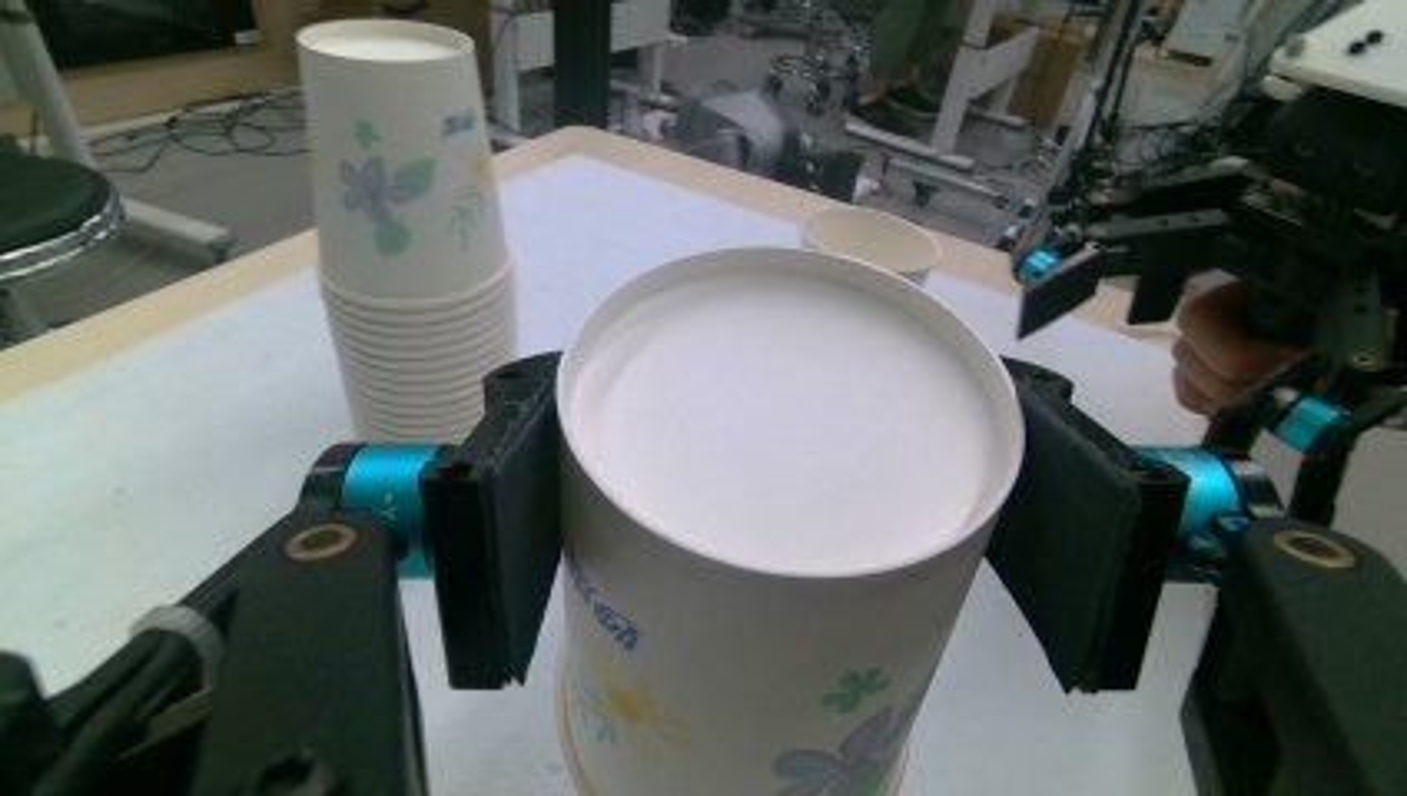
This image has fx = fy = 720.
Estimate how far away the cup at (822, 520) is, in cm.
8.4
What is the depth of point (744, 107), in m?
1.972
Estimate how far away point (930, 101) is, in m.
2.843
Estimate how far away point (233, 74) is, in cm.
227.3
